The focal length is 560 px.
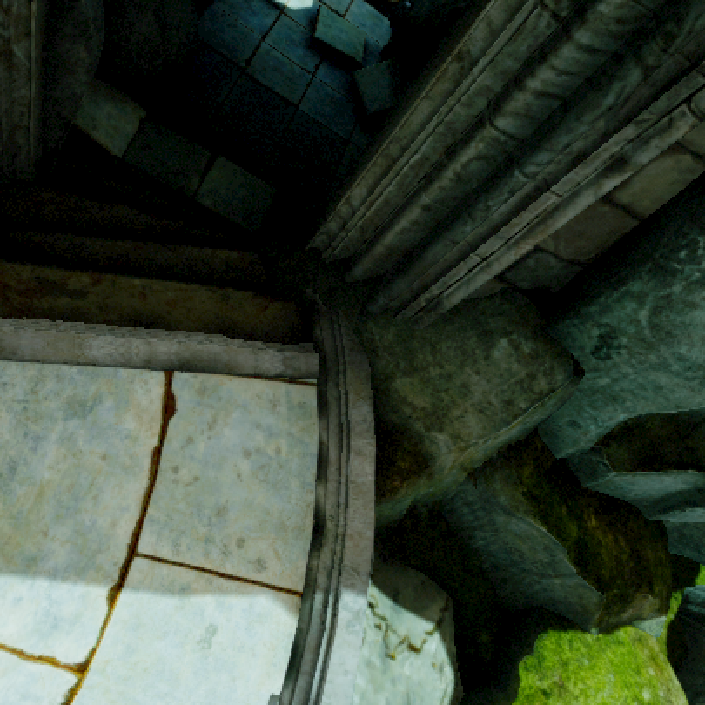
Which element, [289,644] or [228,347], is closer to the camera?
[289,644]

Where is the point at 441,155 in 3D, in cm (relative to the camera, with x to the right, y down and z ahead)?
(61, -135, 394)

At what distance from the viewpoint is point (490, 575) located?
18.4 ft

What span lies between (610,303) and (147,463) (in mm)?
3311

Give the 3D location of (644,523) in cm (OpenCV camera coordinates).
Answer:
(297, 175, 574)

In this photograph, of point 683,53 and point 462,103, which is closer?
point 683,53

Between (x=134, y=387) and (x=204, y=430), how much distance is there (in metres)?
0.60

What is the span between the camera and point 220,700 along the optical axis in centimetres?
346

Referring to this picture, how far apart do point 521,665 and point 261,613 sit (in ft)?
8.89

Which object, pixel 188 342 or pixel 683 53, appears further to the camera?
pixel 188 342

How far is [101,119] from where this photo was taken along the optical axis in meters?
5.65

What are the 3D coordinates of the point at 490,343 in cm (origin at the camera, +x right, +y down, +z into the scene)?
(107, -6, 444)

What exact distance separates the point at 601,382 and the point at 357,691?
3.10 m

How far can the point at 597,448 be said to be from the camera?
514 centimetres

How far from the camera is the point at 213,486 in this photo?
3.99 metres

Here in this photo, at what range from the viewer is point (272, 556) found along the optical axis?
400cm

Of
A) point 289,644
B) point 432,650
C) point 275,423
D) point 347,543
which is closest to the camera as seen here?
point 289,644

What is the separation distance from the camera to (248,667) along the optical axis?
362 centimetres

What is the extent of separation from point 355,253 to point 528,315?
1.55 metres

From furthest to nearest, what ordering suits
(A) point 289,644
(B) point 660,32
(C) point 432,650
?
1. (C) point 432,650
2. (A) point 289,644
3. (B) point 660,32

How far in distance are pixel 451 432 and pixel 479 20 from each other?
2959 millimetres

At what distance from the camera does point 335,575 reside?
13.2 feet

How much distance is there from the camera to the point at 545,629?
17.1ft
